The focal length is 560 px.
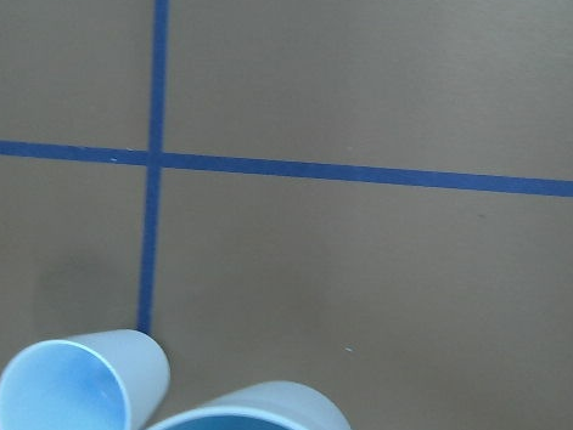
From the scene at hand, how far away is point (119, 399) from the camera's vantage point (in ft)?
1.247

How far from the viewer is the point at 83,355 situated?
36.4cm

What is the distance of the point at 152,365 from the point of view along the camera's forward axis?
1.156 ft

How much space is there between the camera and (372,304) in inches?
14.10

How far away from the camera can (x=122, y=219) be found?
388mm

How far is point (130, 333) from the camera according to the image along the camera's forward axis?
0.371 meters

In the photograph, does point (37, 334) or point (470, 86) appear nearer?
point (470, 86)

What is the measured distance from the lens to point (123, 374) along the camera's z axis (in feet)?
1.015

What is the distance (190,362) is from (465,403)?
0.181 metres

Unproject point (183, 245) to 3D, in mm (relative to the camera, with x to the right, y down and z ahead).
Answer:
(-69, 21, 380)

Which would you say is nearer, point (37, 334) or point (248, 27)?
point (248, 27)

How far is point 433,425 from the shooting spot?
0.351 m

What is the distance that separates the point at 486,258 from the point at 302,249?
0.117m

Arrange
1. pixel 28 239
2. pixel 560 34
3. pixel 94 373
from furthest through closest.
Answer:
1. pixel 28 239
2. pixel 94 373
3. pixel 560 34

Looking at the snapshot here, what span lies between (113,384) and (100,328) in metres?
0.039

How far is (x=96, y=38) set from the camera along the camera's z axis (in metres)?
0.391

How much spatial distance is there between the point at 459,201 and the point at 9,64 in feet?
1.050

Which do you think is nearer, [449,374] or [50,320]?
[449,374]

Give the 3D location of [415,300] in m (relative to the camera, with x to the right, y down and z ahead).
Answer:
(0.082, 0.055, 0.353)

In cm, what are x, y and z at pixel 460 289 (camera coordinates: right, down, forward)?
(11.0, 4.7, 34.9)

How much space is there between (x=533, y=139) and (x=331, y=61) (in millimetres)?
137

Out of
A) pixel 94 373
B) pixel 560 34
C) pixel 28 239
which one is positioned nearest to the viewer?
pixel 560 34

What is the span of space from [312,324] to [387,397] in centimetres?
6.7
